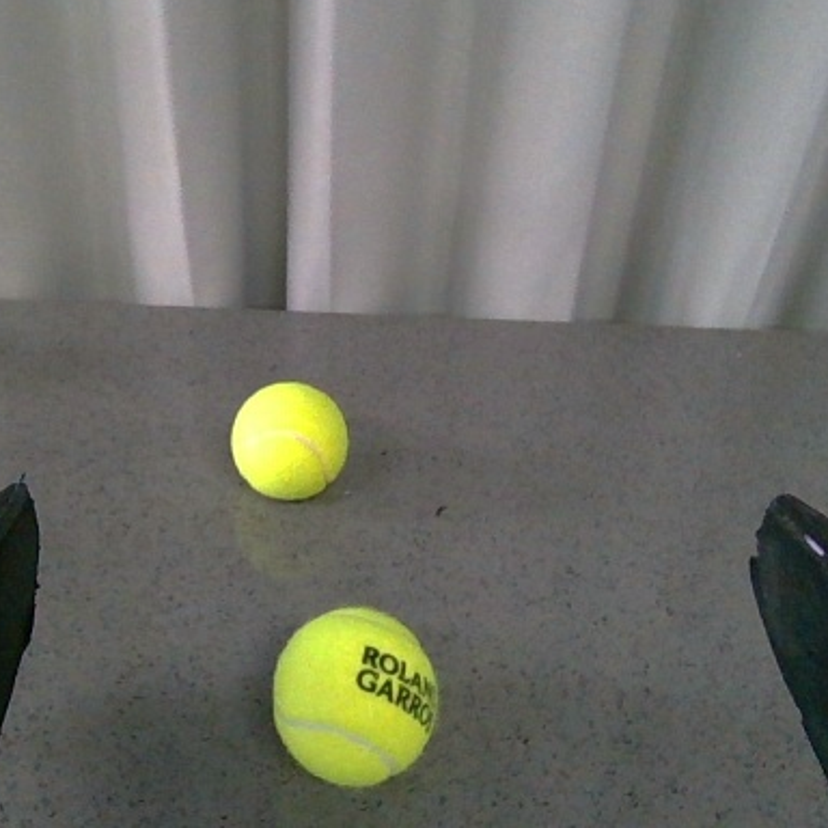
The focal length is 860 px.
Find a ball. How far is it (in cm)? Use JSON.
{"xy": [356, 693], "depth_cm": 33.3}
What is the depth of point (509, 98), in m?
0.636
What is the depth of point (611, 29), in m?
0.577
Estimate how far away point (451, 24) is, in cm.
62.1
